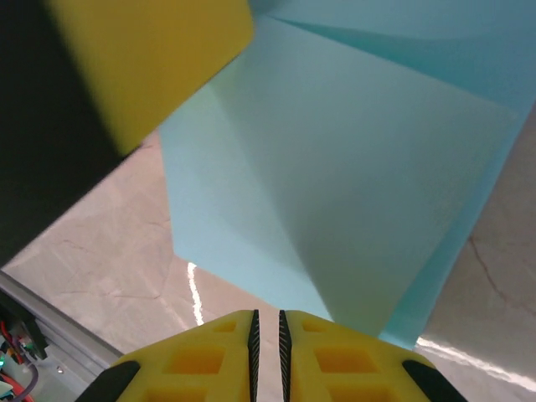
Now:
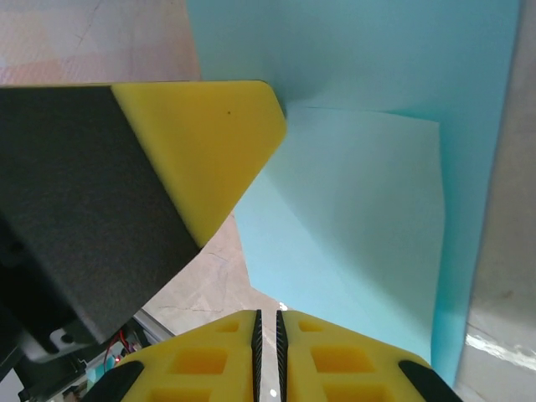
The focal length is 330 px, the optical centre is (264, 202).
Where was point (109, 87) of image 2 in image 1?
moved
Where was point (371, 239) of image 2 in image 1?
[421, 203]
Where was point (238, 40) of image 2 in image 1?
out of view
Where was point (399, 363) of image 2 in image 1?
on the gripper
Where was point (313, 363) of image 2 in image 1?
on the gripper
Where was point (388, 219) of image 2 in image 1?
[460, 176]
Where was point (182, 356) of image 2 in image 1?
on the gripper
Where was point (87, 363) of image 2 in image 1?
out of view
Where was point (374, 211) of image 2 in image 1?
[441, 164]
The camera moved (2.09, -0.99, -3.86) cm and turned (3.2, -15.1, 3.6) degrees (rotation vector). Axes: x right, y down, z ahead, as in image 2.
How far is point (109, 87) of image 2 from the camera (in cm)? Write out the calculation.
Match in image 1: it moved, so can't triangulate
Depth by eye ~ 5.7 cm
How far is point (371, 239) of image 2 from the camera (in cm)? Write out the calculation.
Match in image 1: (421, 203)
Lens distortion: small
Corrected for the turn = (421, 203) rotated by (-3.2, 15.1, -3.6) degrees = (547, 209)
Disparity in x = 547 - 371 = 176 px
Pixels from centre = 547 - 264 = 283 px
Depth = (focal length * move right - pixels from centre * move ahead) / disparity = (330 * 2.09 - 283 * (-3.86)) / 176 = (689.7 - (-1092.38)) / 176 = 1782.08 / 176 = 10.1 cm
